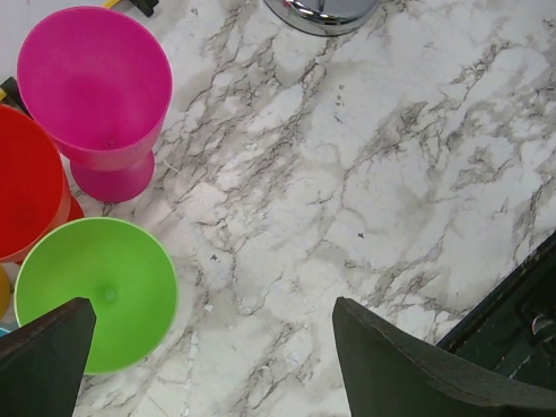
Which side of centre, left or right, is the only one the magenta cup is present in? -> Left.
In the camera's view, shifting the gripper which way, left or right, would widen the sideways gap to the magenta cup? -> Right.
